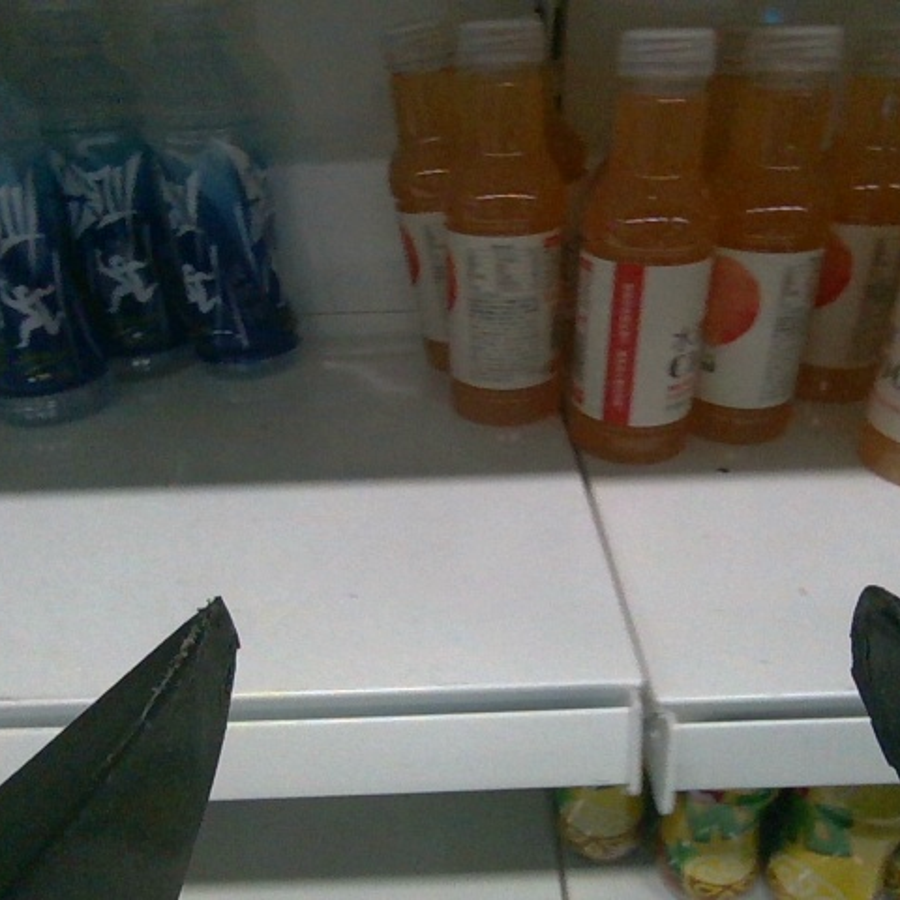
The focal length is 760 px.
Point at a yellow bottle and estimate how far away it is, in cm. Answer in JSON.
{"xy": [505, 214], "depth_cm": 37.1}
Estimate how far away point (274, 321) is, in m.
0.484
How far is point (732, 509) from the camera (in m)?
0.363
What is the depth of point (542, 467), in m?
0.389
